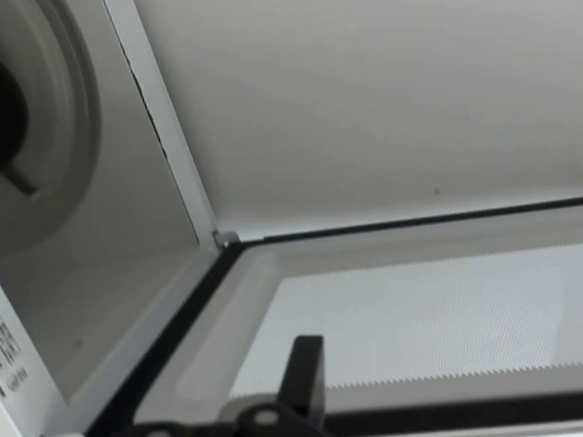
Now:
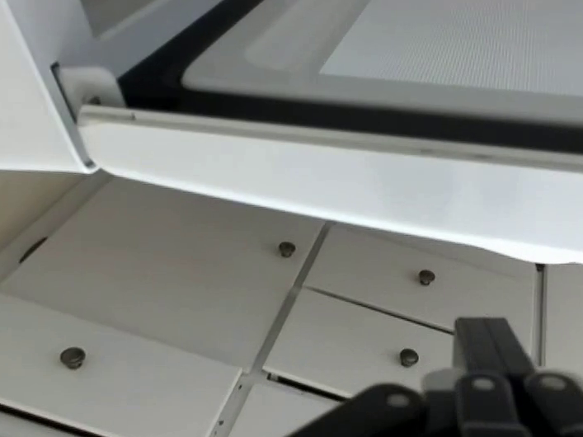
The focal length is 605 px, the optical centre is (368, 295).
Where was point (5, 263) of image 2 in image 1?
out of view
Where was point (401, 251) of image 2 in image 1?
out of view
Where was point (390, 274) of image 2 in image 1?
out of view
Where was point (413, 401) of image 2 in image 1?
on the gripper
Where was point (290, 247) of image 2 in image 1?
out of view
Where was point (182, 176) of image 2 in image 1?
out of view
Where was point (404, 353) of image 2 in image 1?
out of view
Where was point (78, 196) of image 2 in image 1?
out of view
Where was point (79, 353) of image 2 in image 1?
out of view
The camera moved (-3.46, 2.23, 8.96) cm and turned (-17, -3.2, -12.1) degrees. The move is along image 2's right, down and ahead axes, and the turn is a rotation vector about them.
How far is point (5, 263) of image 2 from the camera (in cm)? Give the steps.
Same point in image 1: out of view, so can't triangulate
Depth ~ 84.0 cm
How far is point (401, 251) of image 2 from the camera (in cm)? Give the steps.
Same point in image 1: out of view, so can't triangulate
Depth ~ 101.4 cm
